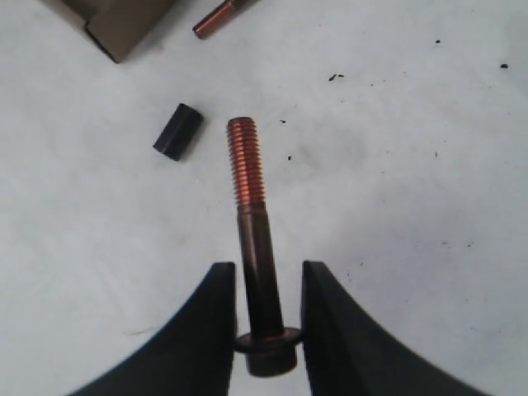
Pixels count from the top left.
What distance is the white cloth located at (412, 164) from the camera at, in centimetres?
25.9 cm.
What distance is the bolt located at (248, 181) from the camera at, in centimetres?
11.8 cm.
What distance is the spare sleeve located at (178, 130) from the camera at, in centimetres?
24.3 cm.
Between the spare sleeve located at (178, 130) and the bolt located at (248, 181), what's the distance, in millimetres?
137 mm.
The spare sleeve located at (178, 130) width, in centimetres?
1.8 cm.
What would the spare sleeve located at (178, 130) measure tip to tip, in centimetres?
3.3 cm.
